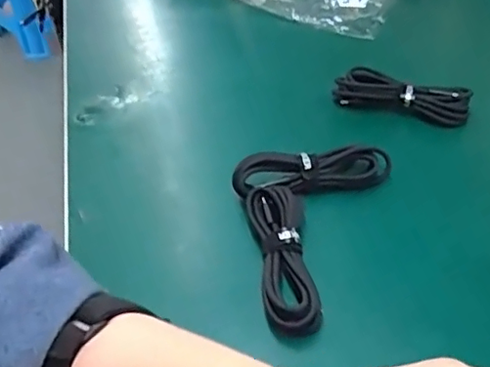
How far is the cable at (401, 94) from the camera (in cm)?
47.7
